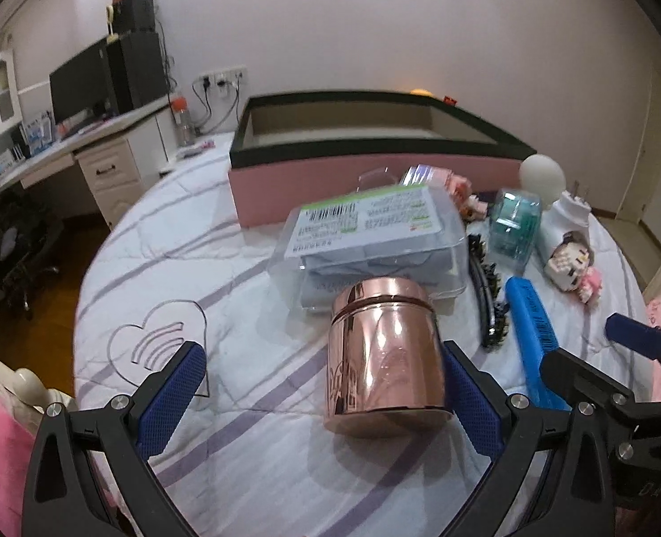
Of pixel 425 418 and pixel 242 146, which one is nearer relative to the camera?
pixel 425 418

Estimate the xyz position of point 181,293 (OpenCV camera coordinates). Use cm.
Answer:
(-8.8, 1.5, 14.4)

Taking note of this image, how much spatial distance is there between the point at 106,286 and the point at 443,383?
205 mm

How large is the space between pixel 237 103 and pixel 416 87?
90.7 cm

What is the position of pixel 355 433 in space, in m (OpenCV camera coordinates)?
(0.010, 0.062, 0.090)

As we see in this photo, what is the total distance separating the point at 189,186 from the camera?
0.241 metres

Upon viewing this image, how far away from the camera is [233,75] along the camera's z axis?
1024 millimetres

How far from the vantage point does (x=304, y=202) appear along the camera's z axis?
190 millimetres

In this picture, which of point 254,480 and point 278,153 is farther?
point 278,153

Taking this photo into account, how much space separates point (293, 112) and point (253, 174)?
233mm

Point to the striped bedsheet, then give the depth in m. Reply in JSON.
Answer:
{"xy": [244, 439], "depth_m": 0.091}

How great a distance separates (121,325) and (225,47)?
1.390 metres

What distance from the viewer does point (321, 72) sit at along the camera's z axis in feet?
3.505

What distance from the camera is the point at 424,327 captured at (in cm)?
9.2

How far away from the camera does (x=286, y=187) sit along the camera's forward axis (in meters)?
0.180

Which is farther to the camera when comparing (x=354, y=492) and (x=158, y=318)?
(x=158, y=318)

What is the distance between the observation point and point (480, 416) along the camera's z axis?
0.067 meters

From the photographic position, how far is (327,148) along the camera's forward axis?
16.8 centimetres
